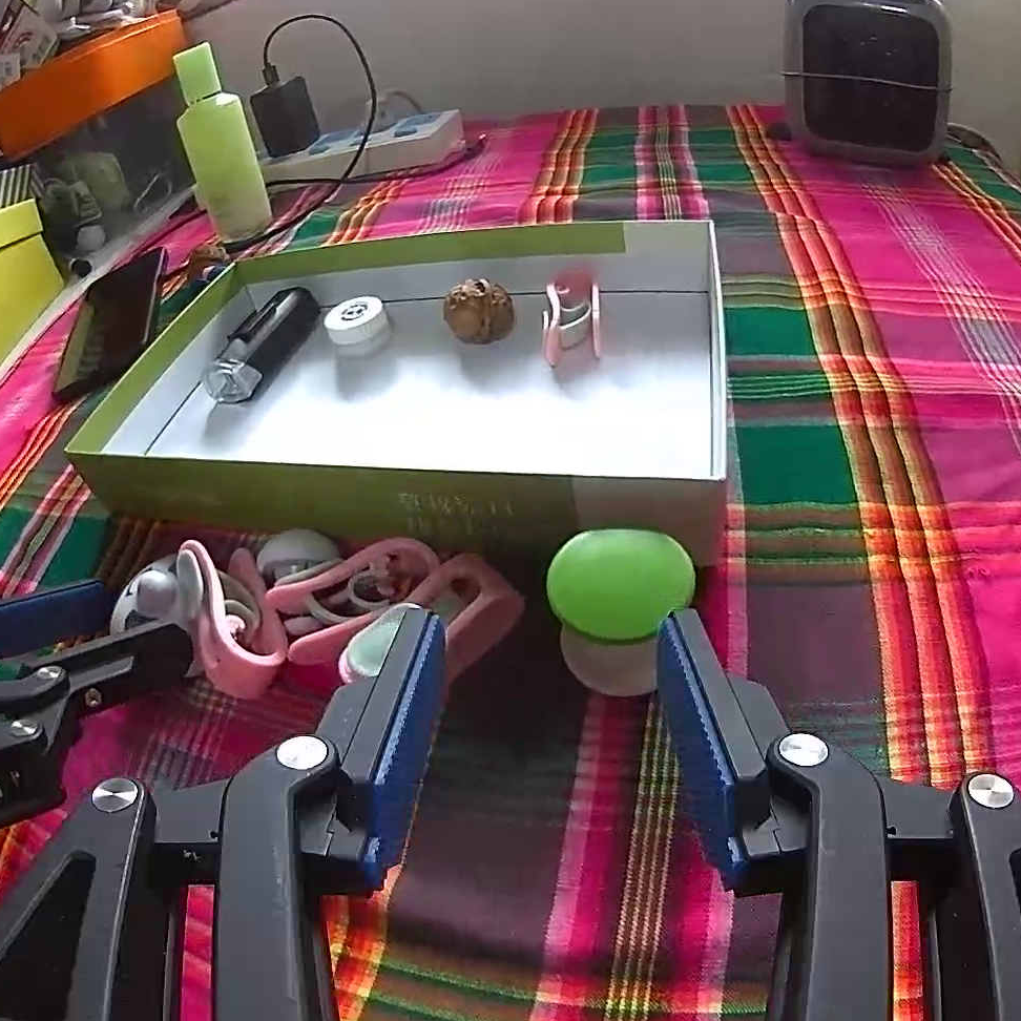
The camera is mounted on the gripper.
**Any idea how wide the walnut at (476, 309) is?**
approx. 2.8 centimeters

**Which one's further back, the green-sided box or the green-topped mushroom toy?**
the green-sided box

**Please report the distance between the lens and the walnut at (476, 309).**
approx. 25.0 centimeters

